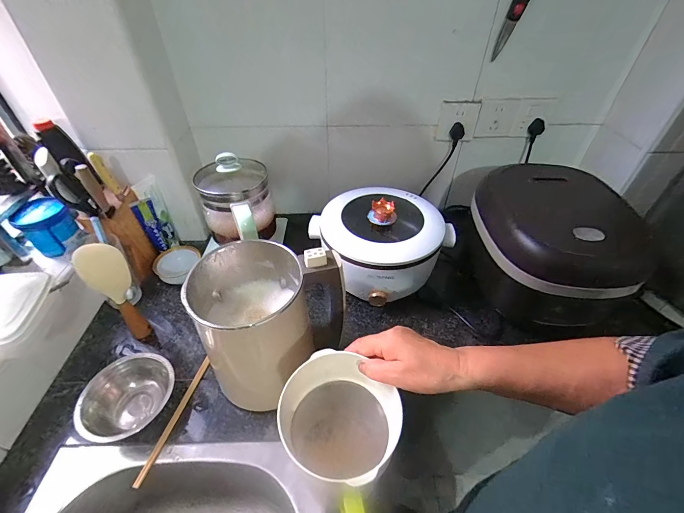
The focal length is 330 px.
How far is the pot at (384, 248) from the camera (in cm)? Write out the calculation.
Opposite edges: (346, 292), (448, 223)
Physical span ≈ 26.7 cm
Span in the image = √((448 - 346)² + (292 - 223)²) = 123 px
Distance from the camera = focal length · physical span / span in the image = 330 · 26.7 / 123 = 71.6 cm
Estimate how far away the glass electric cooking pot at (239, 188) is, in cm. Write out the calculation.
Opposite edges: (225, 152), (225, 243)
Physical span ≈ 19.5 cm
Span in the image = 243 - 152 = 91 px
Distance from the camera = focal length · physical span / span in the image = 330 · 19.5 / 91 = 70.7 cm
